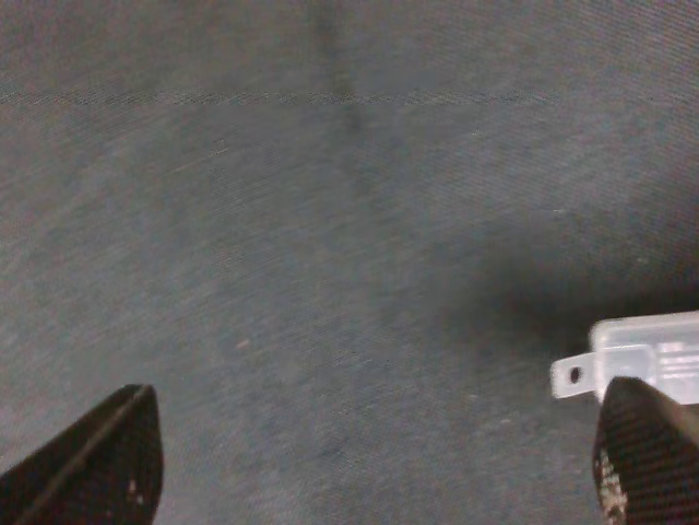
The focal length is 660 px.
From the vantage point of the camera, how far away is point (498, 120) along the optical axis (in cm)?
27.3

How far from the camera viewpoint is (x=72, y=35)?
11.09 inches

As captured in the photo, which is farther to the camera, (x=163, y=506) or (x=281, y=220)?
(x=163, y=506)

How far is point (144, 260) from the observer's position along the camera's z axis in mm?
296

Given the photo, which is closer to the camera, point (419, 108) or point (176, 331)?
point (419, 108)

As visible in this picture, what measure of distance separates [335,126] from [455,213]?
6.3cm

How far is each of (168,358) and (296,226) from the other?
0.085m

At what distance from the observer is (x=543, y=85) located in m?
0.269

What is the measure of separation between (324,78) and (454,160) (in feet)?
0.209

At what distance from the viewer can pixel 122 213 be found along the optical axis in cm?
29.3

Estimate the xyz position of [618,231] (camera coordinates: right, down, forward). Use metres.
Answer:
(0.109, -0.015, 0.276)

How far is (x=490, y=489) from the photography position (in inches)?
11.83

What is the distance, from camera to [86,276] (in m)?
0.299

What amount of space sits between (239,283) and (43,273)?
0.293 feet

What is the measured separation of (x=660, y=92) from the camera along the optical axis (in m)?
0.266

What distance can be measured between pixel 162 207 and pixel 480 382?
15.9 centimetres

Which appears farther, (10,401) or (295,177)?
(10,401)

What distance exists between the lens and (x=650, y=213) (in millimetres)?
274

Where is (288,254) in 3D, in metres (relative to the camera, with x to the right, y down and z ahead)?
(-0.029, -0.005, 0.290)

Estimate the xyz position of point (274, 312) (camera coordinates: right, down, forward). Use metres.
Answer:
(-0.036, 0.020, 0.295)

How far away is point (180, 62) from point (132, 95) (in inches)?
0.99
